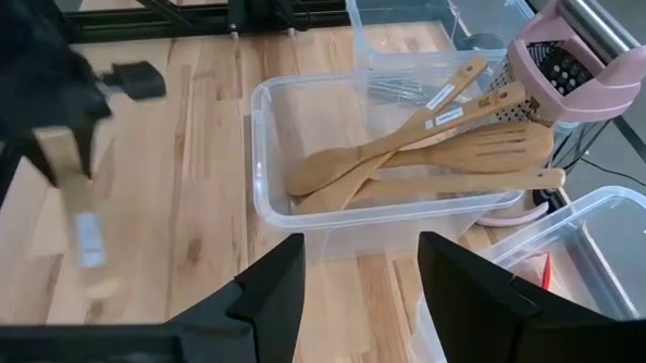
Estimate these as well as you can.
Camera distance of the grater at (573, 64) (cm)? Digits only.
33
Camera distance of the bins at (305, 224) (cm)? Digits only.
30
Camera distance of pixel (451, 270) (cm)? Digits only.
8
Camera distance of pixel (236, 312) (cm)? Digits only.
6
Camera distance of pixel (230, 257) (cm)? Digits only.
44
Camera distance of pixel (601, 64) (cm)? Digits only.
29
